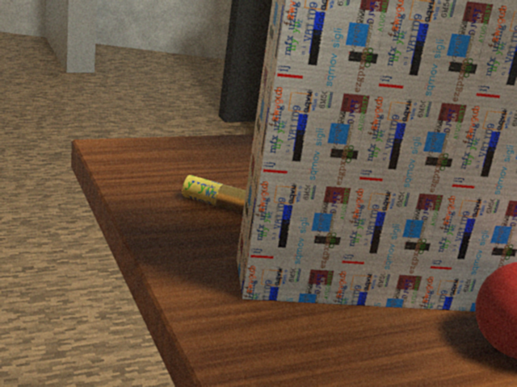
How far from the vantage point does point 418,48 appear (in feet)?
1.41

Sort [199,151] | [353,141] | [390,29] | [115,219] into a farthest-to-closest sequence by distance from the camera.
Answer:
[199,151], [115,219], [353,141], [390,29]

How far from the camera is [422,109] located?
447 mm

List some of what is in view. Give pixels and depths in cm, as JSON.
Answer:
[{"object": "battery", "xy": [214, 193], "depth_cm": 60.1}]

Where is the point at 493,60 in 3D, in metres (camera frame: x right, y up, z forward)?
(0.136, 0.077, 0.438)

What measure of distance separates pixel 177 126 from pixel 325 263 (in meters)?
2.67

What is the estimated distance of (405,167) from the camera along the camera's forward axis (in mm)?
463

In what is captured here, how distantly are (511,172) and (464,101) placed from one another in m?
0.06

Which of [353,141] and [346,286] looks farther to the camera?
[346,286]

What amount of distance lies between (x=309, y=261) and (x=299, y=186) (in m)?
0.05

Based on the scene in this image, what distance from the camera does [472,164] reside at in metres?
0.47

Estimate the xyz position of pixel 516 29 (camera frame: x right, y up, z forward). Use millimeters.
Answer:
(147, 94, 432)

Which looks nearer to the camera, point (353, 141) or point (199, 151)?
point (353, 141)

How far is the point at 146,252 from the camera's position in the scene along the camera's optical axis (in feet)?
1.74

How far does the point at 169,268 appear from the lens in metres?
0.52

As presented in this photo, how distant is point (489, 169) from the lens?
0.47 m

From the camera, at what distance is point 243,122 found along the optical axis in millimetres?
3261

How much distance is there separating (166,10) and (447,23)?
3732 millimetres
